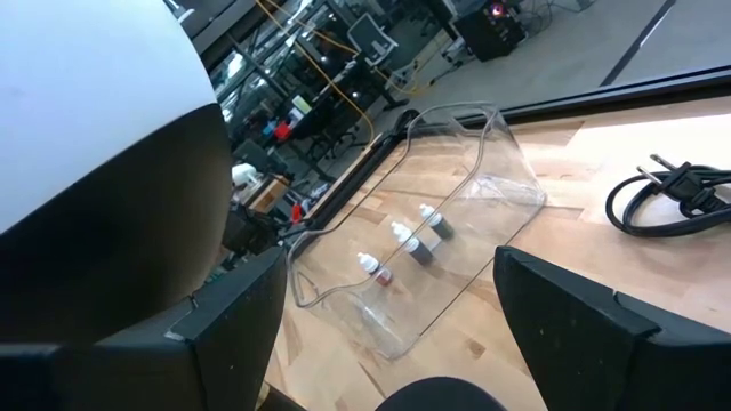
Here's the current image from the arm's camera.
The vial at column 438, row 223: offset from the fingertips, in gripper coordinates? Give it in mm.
right: 73 mm, down: 114 mm and forward: 294 mm
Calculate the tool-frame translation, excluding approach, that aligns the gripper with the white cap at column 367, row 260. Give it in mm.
left: 8 mm and down: 165 mm
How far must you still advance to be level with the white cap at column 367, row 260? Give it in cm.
approximately 29.9 cm
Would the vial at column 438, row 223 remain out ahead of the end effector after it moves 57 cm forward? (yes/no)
no
